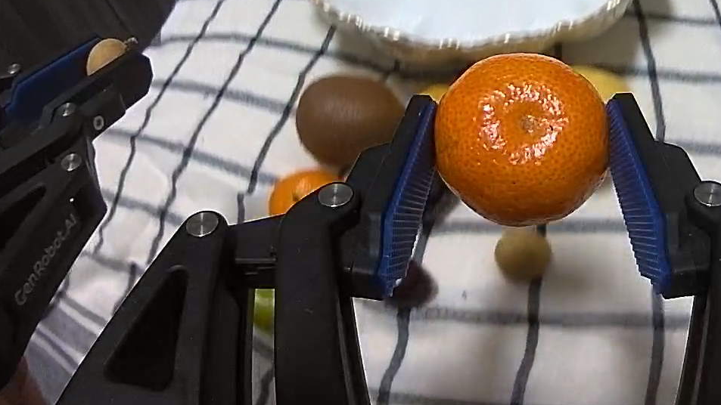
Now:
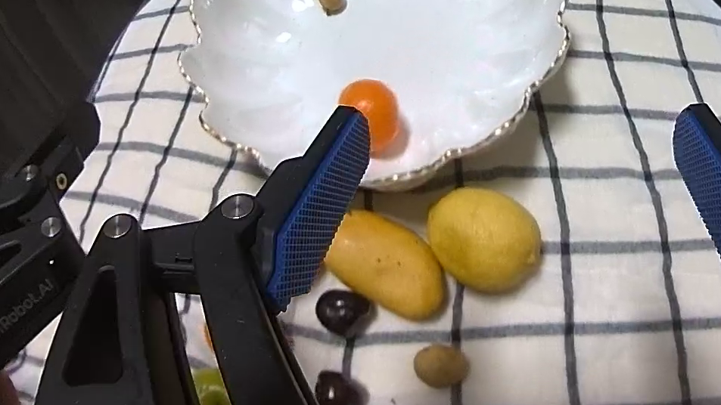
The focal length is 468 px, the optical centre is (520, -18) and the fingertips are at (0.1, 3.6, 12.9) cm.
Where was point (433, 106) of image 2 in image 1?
[535, 2]
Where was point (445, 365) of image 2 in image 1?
[528, 252]
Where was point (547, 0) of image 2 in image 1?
out of view
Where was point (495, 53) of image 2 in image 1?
out of view
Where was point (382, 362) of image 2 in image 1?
[458, 251]
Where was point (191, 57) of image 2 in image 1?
out of view
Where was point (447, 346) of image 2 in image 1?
[532, 236]
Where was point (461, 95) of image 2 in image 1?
out of view
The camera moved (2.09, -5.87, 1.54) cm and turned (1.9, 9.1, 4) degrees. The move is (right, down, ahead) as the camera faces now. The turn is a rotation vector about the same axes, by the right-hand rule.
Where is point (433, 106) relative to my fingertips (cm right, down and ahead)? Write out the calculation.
In image 1: (535, 2)
Lens distortion: small
With the camera's turn undone = (535, 2) rotated by (-1.9, -9.1, -4) degrees = (462, 19)
Shift in y = 19 − 106 = -87 px
Pixels from centre = 19 − (-18) = 37 px
Depth = (focal length × move down − pixels from centre × move ahead) ÷ shift = (468 × (-5.87) − 37 × 1.54) ÷ (-87) = (-2747.16 − 56.98) ÷ (-87) = -2804.14 ÷ (-87) = 32.2 cm
Right of the camera ≈ -6.2 cm
Down from the camera ≈ 8.9 cm
Offset = (right, down, depth) − fingertips = (-6.2, 8.9, 32.2) − (0.1, 3.6, 12.9) = (-6.3, 5.3, 19.3) cm
Is that point where the fingertips would close? no
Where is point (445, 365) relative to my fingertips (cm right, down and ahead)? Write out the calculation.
In image 1: (528, 252)
Lens distortion: too large to triangulate
Depth by eye ≈ 17.1 cm
Right of the camera ≈ -3.7 cm
Down from the camera ≈ 18.9 cm
Offset = (right, down, depth) − fingertips = (-3.7, 18.9, 17.1) − (0.1, 3.6, 12.9) = (-3.8, 15.3, 4.2) cm
Is that point where the fingertips would close? no
